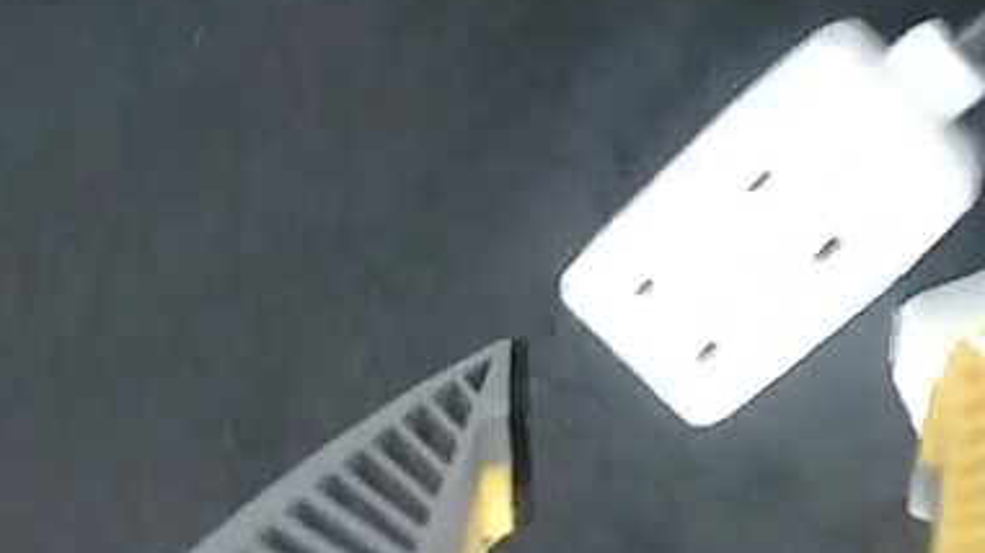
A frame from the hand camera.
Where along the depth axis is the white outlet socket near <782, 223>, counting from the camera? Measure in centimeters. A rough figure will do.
around 15 cm
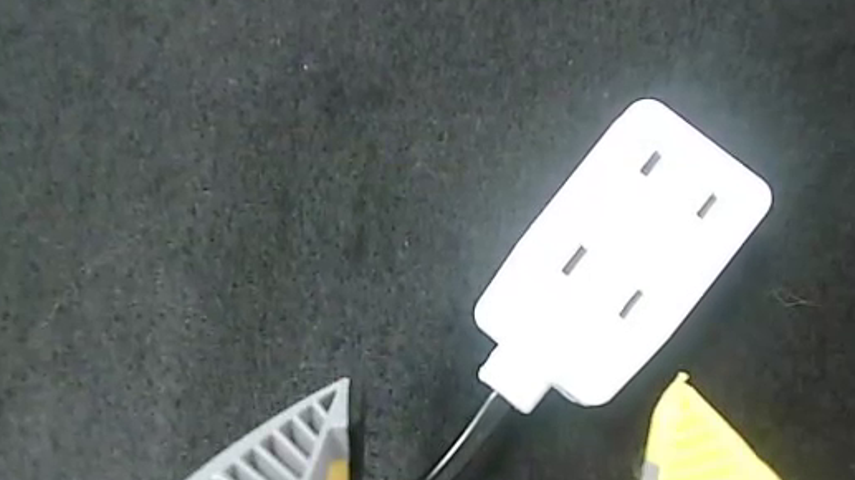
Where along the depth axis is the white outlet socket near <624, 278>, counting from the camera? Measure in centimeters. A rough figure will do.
around 13 cm
